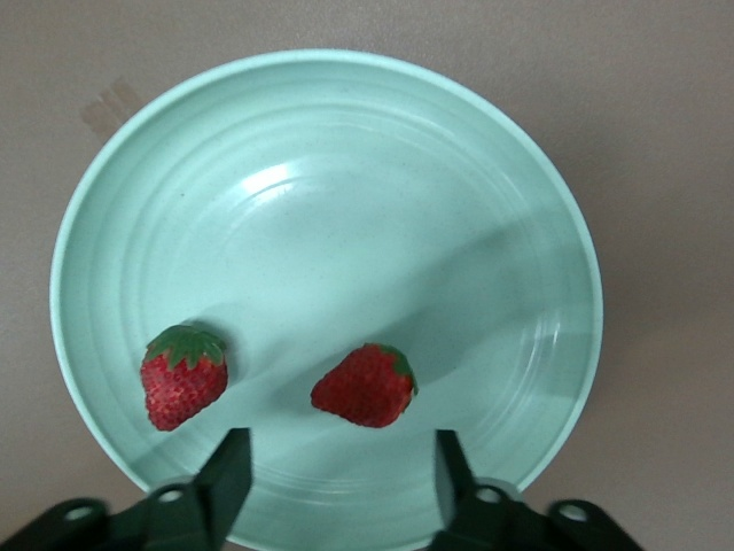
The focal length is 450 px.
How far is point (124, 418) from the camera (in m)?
0.177
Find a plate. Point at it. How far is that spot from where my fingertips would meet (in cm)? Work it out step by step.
Where the fingertips would meet: at (342, 448), depth ~ 16.4 cm
Plate: at (344, 195), depth ~ 16.6 cm
Forward = object depth - fingertip depth = 16.6 - 16.4 = 0.2 cm
Right of the fingertips ~ 0.1 cm
Down from the fingertips ~ -9.4 cm
Total distance = sqrt(forward**2 + right**2 + down**2) = sqrt(0.2**2 + 0.1**2 + (-9.4)**2) = 9.4 cm
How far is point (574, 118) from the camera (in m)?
0.162
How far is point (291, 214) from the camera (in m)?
0.168
